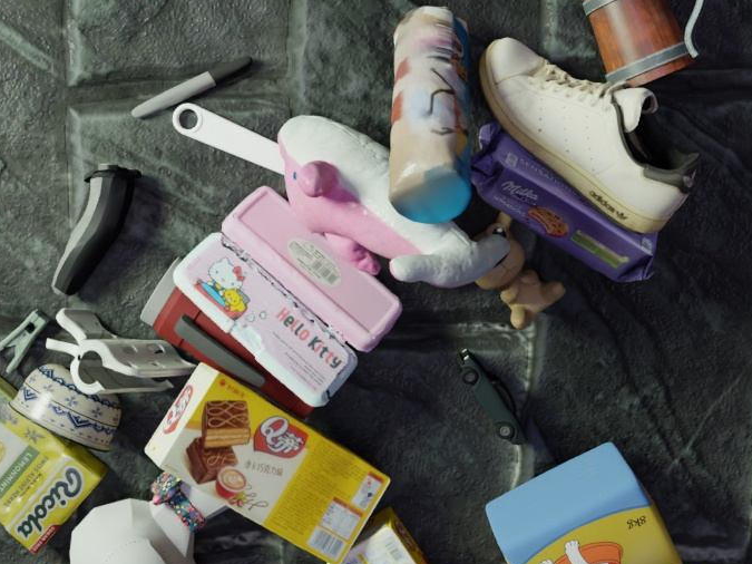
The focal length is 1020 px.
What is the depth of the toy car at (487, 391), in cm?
106.3
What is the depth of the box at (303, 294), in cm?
102.3
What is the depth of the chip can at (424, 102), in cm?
93.9
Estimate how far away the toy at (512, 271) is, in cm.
102.2
